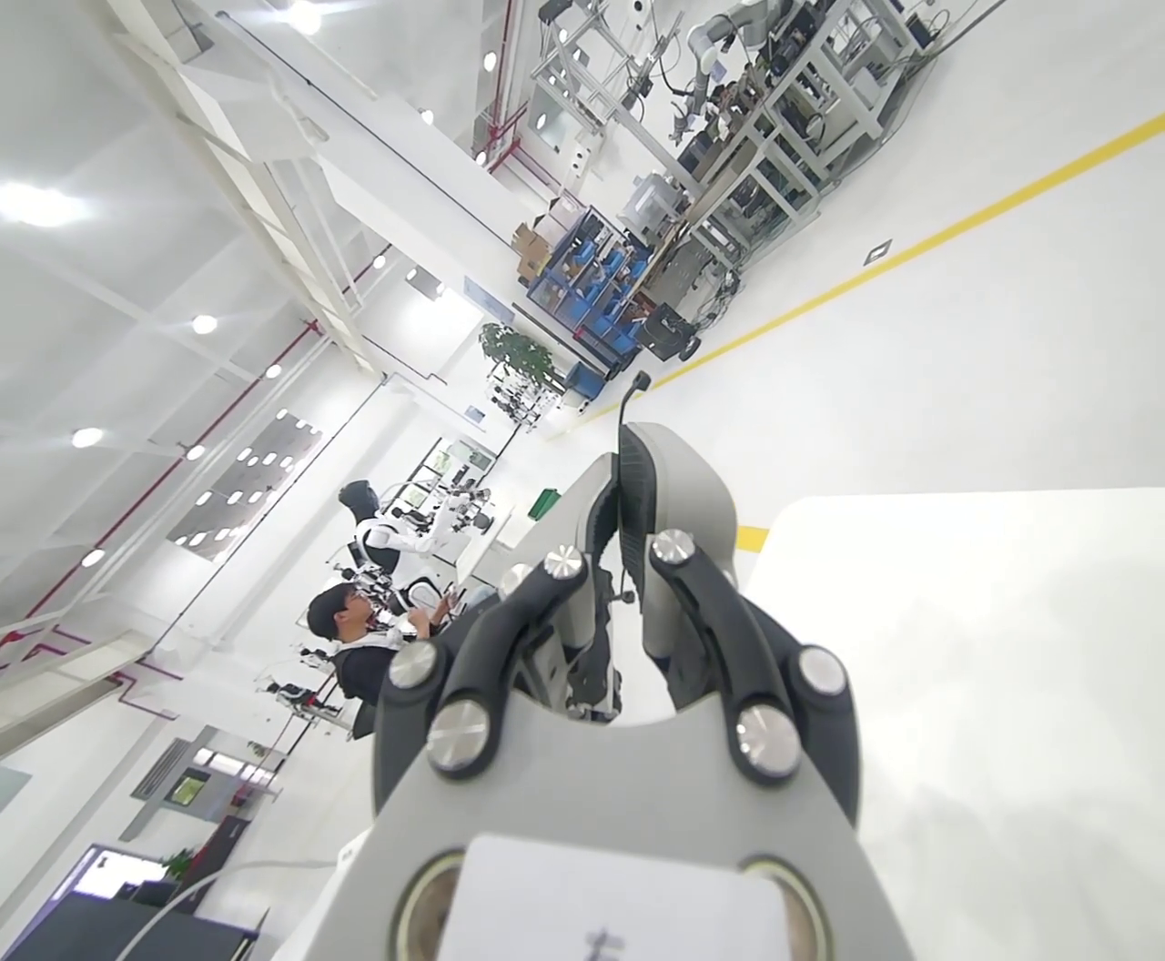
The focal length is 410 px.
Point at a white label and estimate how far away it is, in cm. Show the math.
Location: (528, 899)
Endpoints: (455, 898), (781, 898)
Size in pixels = 781 − 455 = 326 px
Actual size ≈ 3.6 cm
Distance = focal length × actual size ÷ size in pixels = 410 × 3.6 ÷ 326 = 4.5 cm
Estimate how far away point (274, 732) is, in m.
5.077
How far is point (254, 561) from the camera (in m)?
5.567
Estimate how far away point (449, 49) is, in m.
5.141
